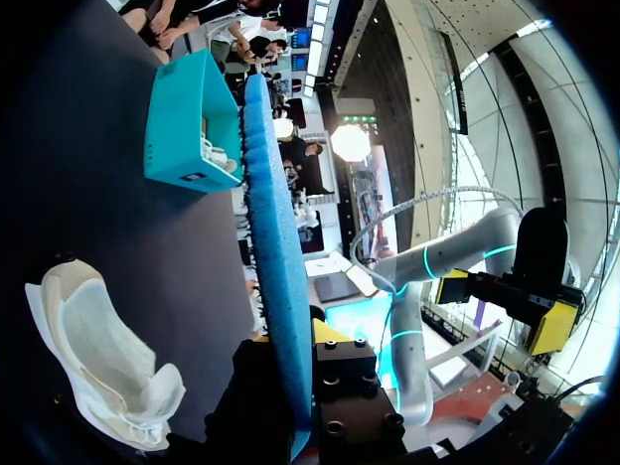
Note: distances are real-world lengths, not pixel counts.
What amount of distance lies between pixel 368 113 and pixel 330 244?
4.770m

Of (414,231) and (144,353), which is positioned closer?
(144,353)

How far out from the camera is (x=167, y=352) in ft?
0.962

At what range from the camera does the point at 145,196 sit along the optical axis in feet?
1.048

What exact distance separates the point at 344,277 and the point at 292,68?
7.515 meters

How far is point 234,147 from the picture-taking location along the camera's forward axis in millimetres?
663

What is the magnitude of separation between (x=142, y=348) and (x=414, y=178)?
6455mm

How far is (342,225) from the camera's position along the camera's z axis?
701.4cm

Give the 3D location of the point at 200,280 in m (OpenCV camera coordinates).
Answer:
(-0.309, 0.134, 0.524)

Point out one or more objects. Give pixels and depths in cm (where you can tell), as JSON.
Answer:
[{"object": "shoe", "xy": [99, 364]}, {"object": "insole", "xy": [279, 264], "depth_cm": 5.2}]

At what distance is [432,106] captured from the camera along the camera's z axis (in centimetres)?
415.0

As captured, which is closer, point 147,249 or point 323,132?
point 147,249

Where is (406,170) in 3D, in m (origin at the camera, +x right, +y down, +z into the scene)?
(2.919, -1.888, 5.683)

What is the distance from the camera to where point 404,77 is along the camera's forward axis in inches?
177.35

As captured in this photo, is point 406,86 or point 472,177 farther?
point 406,86

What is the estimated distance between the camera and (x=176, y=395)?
11.4 centimetres

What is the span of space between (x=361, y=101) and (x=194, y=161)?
24.894ft

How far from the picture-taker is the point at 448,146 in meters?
4.269
